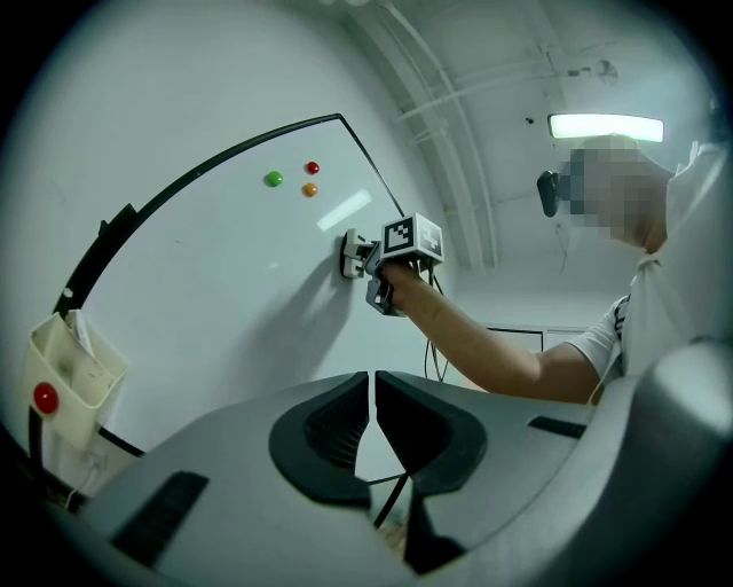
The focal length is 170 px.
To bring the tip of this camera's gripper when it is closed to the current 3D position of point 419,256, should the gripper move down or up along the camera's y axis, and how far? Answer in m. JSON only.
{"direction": "up", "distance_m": 0.105}

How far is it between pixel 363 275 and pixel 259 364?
0.292 m

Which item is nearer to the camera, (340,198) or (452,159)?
(340,198)

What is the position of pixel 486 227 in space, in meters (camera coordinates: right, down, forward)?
(1.651, -0.888, 2.067)

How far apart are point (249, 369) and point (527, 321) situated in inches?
111.03

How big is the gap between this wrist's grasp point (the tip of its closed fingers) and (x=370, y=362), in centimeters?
37.8

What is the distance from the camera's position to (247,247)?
25.5 centimetres

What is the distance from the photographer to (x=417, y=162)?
1618 millimetres

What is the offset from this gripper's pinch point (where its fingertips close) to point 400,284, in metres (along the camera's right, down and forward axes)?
(0.043, -0.063, 0.159)

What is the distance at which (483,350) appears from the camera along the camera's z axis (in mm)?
198

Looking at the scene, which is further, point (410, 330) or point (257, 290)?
point (410, 330)

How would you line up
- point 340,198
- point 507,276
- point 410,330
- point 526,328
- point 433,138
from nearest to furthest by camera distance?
point 340,198 < point 410,330 < point 433,138 < point 526,328 < point 507,276

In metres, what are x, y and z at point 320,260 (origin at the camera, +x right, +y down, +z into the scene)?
(-0.102, -0.064, 0.358)

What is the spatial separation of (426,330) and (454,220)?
100.90 inches

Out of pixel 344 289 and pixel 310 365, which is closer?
pixel 310 365

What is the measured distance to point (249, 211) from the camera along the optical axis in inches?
9.97

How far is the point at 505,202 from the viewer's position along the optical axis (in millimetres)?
1752

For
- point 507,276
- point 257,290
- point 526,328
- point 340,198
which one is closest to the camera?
point 257,290

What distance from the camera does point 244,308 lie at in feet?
0.818

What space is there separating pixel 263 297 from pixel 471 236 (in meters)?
2.569

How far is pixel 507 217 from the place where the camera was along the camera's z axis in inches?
73.62

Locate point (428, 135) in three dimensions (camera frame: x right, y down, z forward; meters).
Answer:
(0.589, -1.506, 1.290)

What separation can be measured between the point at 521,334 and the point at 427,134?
8.746 feet

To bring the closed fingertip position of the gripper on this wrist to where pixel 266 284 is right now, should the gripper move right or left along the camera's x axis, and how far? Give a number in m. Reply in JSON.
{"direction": "left", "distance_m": 0.186}

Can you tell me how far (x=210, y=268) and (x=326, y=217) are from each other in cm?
25.8

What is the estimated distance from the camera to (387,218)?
53.6 cm

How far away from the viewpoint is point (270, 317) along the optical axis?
11.08 inches
